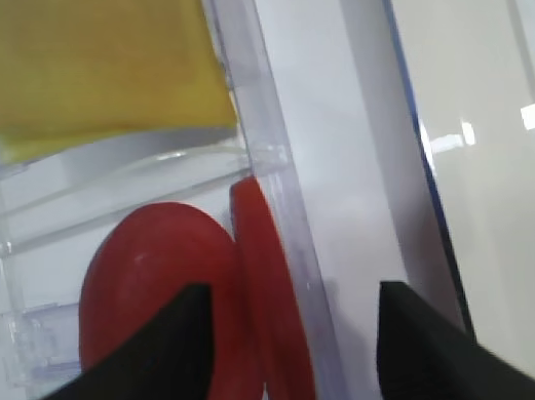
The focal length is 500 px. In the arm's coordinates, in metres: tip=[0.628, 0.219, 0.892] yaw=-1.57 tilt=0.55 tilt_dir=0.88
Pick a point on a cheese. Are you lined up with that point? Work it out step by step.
Cheese: at (86, 63)
Going straight down, the gripper lands at: (305, 312)
Error right in the picture ~ -0.072 m
Error up in the picture ~ 0.070 m
Picture right, in the arm's axes = (cos(yaw), sin(yaw)) = (cos(-1.57), sin(-1.57)) = (0.001, -1.000)
Picture up, in the arm's axes = (-sin(yaw), cos(yaw)) = (1.000, 0.001)
Move = error right * picture right + error up * picture up = -0.072 * (0.001, -1.000) + 0.070 * (1.000, 0.001) = (0.070, 0.072) m
Target = tip + move = (0.628, 0.219) + (0.070, 0.072) = (0.698, 0.291) m
Length of the move = sqrt(0.070**2 + 0.072**2) = 0.100 m
Lined up (within 0.02 m)? 0.100 >= 0.02, so no
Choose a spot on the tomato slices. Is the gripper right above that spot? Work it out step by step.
Tomato slices: at (167, 272)
Going straight down, the gripper lands at: (305, 312)
Error right in the picture ~ -0.052 m
Error up in the picture ~ 0.005 m
Picture right, in the arm's axes = (cos(yaw), sin(yaw)) = (cos(-1.57), sin(-1.57)) = (0.001, -1.000)
Picture up, in the arm's axes = (-sin(yaw), cos(yaw)) = (1.000, 0.001)
Move = error right * picture right + error up * picture up = -0.052 * (0.001, -1.000) + 0.005 * (1.000, 0.001) = (0.005, 0.052) m
Target = tip + move = (0.628, 0.219) + (0.005, 0.052) = (0.633, 0.271) m
Length of the move = sqrt(0.005**2 + 0.052**2) = 0.052 m
Lined up (within 0.02 m)? 0.052 >= 0.02, so no
